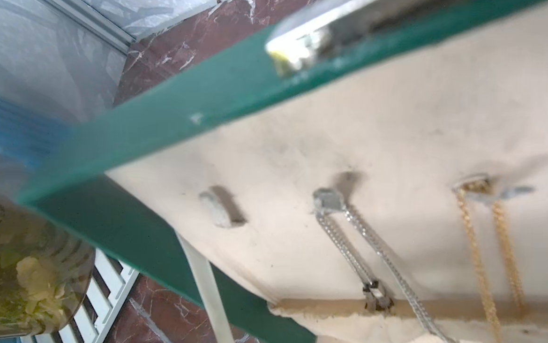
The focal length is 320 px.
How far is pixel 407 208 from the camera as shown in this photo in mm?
89

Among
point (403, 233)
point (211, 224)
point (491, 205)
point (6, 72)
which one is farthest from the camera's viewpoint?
point (6, 72)

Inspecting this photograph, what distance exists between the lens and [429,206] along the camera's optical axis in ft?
0.28

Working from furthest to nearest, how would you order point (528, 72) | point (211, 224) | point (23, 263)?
point (23, 263) → point (211, 224) → point (528, 72)

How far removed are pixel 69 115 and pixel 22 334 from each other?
342 mm

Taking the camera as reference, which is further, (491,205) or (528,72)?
(491,205)

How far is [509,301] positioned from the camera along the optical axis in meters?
0.10

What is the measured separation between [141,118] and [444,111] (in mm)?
76

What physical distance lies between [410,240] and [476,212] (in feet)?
0.08

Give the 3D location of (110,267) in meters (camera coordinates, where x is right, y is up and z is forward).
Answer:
(-0.197, -0.113, 0.424)

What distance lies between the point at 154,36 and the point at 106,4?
101 millimetres

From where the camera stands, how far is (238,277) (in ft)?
0.50

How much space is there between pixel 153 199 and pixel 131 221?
0.01 m

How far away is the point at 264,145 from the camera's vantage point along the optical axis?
8.8 centimetres

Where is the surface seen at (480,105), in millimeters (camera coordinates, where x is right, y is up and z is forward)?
(43, 13, 61)

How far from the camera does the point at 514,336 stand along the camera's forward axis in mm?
108

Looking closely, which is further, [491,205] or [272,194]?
[272,194]

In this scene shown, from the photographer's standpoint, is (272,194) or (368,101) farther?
(272,194)

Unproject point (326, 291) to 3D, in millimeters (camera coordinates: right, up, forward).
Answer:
(26, -53, 145)

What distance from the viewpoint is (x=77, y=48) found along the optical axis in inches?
25.18

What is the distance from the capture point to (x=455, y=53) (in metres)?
0.06

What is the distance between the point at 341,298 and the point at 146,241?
8.7cm

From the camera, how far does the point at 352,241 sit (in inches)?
4.27
